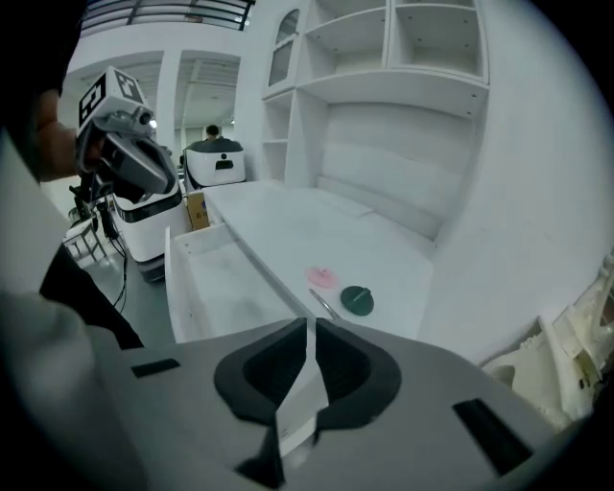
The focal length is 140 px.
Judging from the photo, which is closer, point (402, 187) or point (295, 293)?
point (295, 293)

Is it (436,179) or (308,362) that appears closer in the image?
(308,362)

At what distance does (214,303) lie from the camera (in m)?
0.309

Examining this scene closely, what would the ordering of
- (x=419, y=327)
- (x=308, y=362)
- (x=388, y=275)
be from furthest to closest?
(x=388, y=275) → (x=308, y=362) → (x=419, y=327)

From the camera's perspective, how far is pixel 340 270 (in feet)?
0.920

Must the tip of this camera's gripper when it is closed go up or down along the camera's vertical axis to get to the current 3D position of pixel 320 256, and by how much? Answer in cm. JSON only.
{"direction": "up", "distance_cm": 3.1}

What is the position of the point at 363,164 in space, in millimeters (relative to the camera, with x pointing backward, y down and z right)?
(-625, -400, 264)

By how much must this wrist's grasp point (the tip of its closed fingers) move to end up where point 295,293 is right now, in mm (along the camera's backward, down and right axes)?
(-115, 22, -13)

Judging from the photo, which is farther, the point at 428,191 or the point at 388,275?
the point at 428,191

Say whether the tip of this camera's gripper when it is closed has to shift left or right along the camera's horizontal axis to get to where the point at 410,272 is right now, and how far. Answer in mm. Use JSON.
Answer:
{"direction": "right", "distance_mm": 250}

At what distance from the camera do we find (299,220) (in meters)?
0.447

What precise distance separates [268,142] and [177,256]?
0.737 meters

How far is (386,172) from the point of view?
1.846ft

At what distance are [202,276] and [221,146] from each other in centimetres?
124.3

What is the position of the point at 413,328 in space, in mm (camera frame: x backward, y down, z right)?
(-185, 132, 168)

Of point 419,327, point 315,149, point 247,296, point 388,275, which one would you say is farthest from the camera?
point 315,149

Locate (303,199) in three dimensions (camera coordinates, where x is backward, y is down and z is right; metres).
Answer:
(-0.622, -0.206, -0.023)

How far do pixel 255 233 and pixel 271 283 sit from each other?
0.146 meters

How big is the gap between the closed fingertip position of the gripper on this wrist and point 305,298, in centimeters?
11.4

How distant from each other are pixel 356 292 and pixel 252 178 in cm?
157.1

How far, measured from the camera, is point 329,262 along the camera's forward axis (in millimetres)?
299

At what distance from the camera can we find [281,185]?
2.661ft

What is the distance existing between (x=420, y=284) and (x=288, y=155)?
729 millimetres

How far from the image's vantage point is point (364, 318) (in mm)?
198

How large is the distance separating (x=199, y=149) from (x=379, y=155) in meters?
1.372

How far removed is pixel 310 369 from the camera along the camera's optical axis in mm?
232

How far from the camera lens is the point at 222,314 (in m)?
0.292
